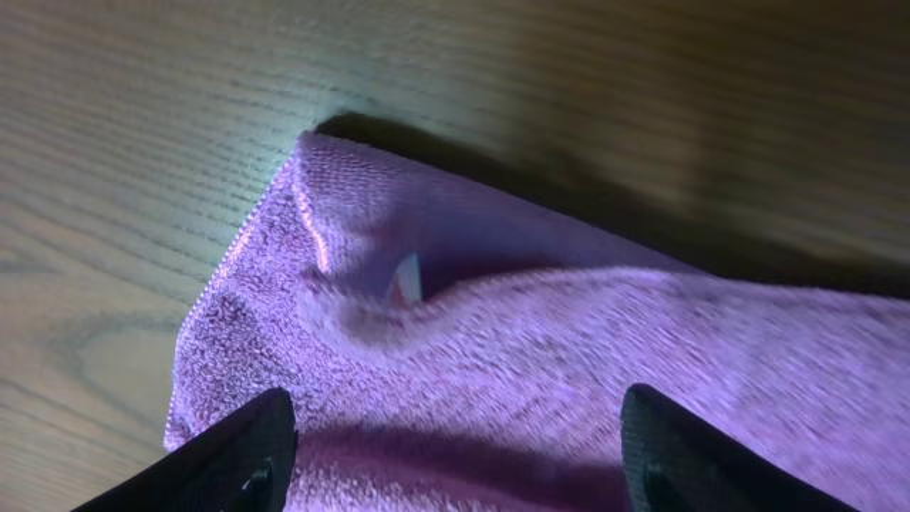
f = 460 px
Taken left-right from the claw, the small white label at x=408, y=278 is located 1.3cm left.
The up/down offset of the small white label at x=408, y=278 from the tool axis, in the end effector's frame, is 0.7cm up.
The remaining forward travel before the fingers are even with the small white label at x=408, y=278 is 5.1cm.
